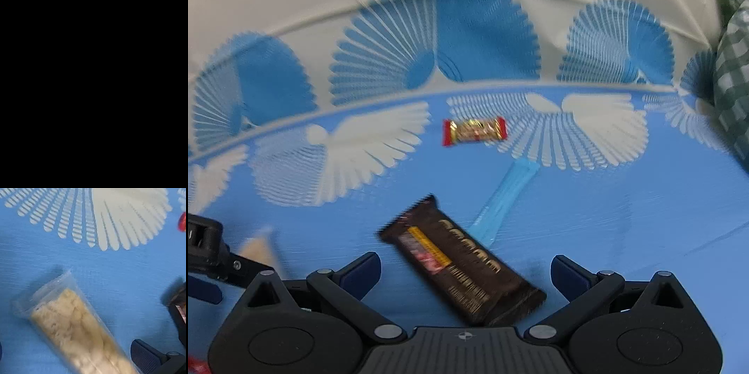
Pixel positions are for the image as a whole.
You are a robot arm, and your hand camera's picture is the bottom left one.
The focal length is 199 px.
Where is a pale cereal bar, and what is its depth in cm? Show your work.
Pixel: (80, 336)
Edges: (57, 352), (101, 320)
Span in pixels = √((101 - 57)² + (352 - 320)²) = 54 px
True span ≈ 4.2 cm
Distance = focal length × true span / span in pixels = 199 × 4.2 / 54 = 15.5 cm
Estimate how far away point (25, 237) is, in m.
0.172
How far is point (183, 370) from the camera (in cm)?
7.8
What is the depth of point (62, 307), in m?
0.145
